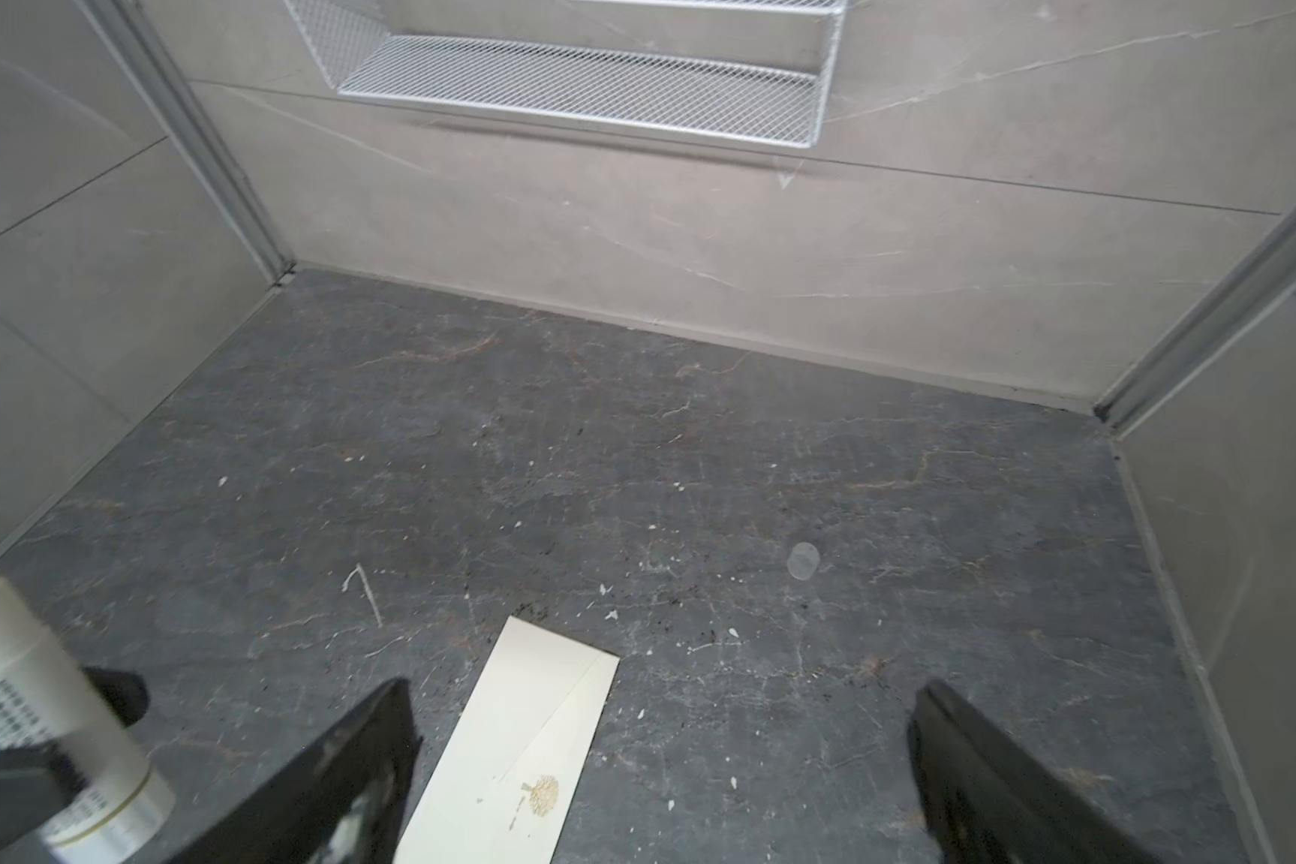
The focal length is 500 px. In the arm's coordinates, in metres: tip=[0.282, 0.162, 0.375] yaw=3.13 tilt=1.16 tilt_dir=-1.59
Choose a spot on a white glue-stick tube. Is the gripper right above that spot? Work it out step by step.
White glue-stick tube: at (119, 802)
Where the gripper would land: (655, 821)
Error right in the image: about -0.169 m
Error up in the image: about -0.007 m, after correcting for the viewing angle (in raw pixels, the point is above the landing spot)
Image right, in the arm's axes = (cos(yaw), sin(yaw)) = (cos(3.13), sin(3.13)) = (-1.000, 0.012)
Image up, in the arm's axes = (-sin(yaw), cos(yaw)) = (-0.012, -1.000)
Move = error right * image right + error up * image up = -0.169 * (-1.000, 0.012) + (-0.007) * (-0.012, -1.000) = (0.169, 0.005) m
Target = tip + move = (0.282, 0.162) + (0.169, 0.005) = (0.451, 0.167) m
Distance to move = sqrt(0.169^2 + 0.005^2) = 0.169 m
Lined up (within 0.02 m)? 0.169 >= 0.02, so no
